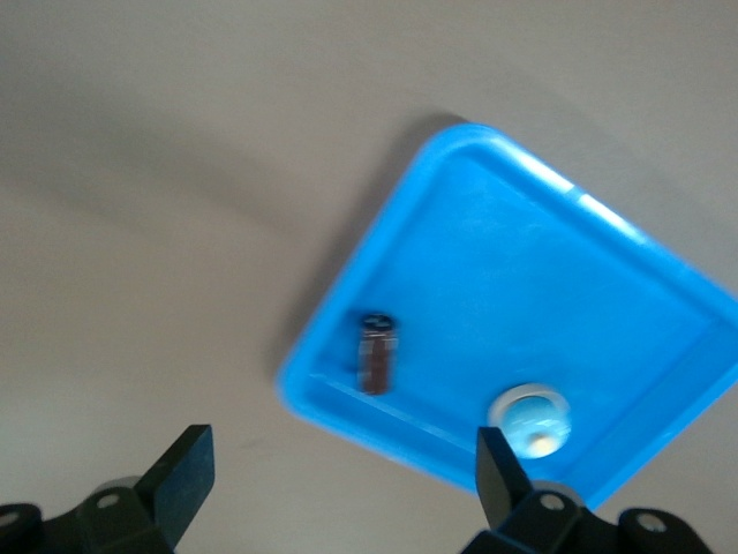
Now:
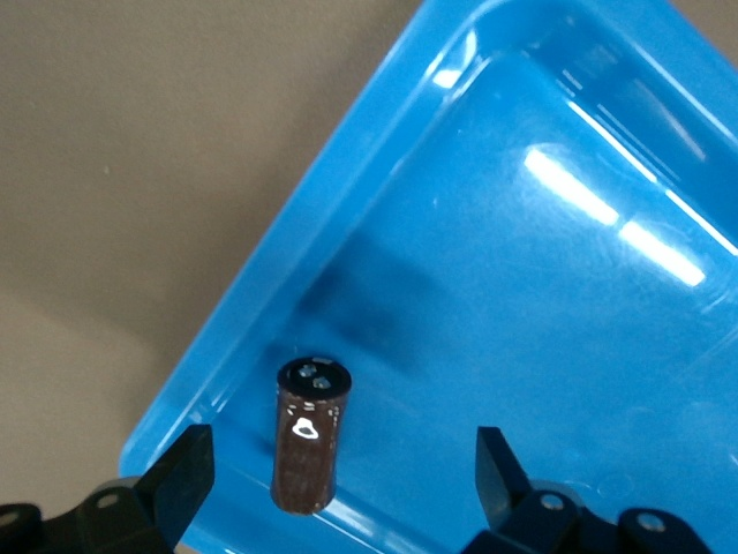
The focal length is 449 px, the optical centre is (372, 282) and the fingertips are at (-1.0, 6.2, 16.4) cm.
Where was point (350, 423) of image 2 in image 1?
[397, 344]
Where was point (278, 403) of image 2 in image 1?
[359, 337]
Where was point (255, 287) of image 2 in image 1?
[342, 284]
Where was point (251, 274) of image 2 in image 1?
[340, 278]
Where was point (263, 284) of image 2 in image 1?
[346, 282]
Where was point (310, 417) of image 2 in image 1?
[379, 341]
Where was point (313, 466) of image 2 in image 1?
[381, 368]
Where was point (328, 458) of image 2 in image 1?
[388, 363]
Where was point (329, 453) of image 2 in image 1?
[388, 361]
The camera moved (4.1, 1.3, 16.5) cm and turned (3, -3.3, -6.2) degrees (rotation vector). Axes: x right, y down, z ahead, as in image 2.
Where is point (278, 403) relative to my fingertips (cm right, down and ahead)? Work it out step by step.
In image 1: (359, 337)
Lens distortion: small
Corrected for the turn = (359, 337) rotated by (-3, 3.3, 6.2) degrees = (378, 361)
Disparity in x = 378 − 278 = 100 px
Pixels from centre = 378 − 372 = 6 px
Depth = (focal length × move right − pixels from centre × move ahead) ÷ disparity = (449 × 4.1 − 6 × 16.5) ÷ 100 = (1840.9 − 99) ÷ 100 = 1741.9 ÷ 100 = 17.4 cm
Right of the camera = (x − centre x) × depth ÷ focal length = (278 − 372) × 17.4 ÷ 449 = -3.6 cm
Down from the camera = (y − centre y) × depth ÷ focal length = (403 − 282) × 17.4 ÷ 449 = 4.7 cm
Offset = (right, down, depth) − fingertips = (-3.6, 4.7, 17.4) − (-1.0, 6.2, 16.4) = (-2.6, -1.5, 1.0) cm
Between the fingers? maybe
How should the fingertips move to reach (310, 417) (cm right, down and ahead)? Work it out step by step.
In image 1: (379, 341)
Lens distortion: small
Corrected for the turn = (379, 341) rotated by (-3, 3.3, 6.2) degrees = (397, 367)
Disparity in x = 397 − 310 = 87 px
Pixels from centre = 397 − 372 = 25 px
Depth = (focal length × move right − pixels from centre × move ahead) ÷ disparity = (449 × 4.1 − 25 × 16.5) ÷ 87 = (1840.9 − 412.5) ÷ 87 = 1428.4 ÷ 87 = 16.4 cm
Right of the camera = (x − centre x) × depth ÷ focal length = (310 − 372) × 16.4 ÷ 449 = -2.3 cm
Down from the camera = (y − centre y) × depth ÷ focal length = (417 − 282) × 16.4 ÷ 449 = 4.9 cm
Offset = (right, down, depth) − fingertips = (-2.3, 4.9, 16.4) − (-1.0, 6.2, 16.4) = (-1.3, -1.3, 0.0) cm
Between the fingers? maybe
